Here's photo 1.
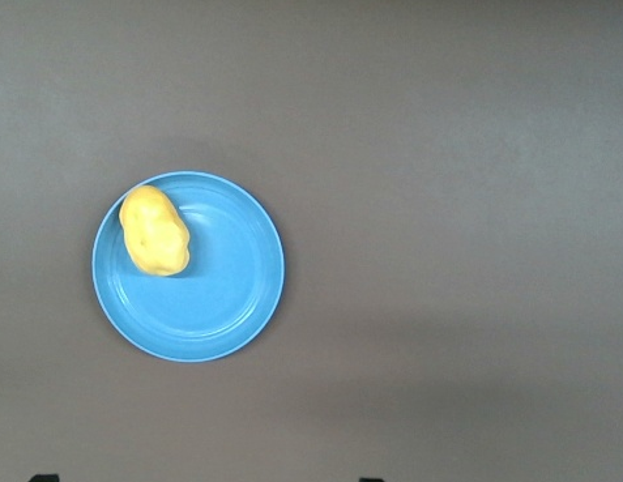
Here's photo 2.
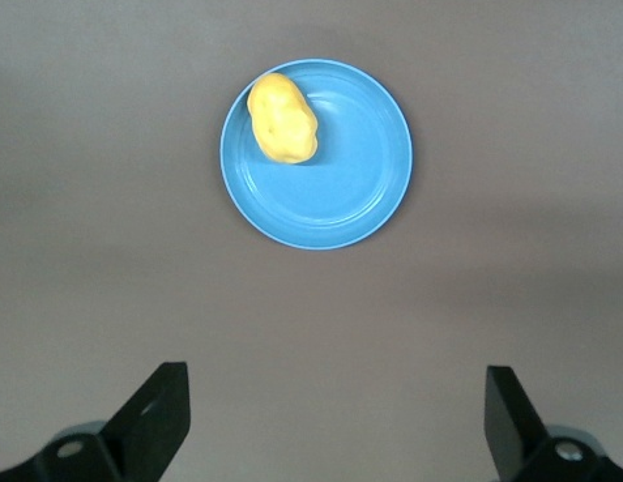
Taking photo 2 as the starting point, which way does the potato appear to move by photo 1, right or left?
left
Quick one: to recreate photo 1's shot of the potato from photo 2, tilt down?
no
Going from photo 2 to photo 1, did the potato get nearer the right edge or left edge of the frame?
left edge
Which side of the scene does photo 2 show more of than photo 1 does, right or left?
left
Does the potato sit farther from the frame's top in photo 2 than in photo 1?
no
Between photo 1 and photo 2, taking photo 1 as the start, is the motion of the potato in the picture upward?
yes
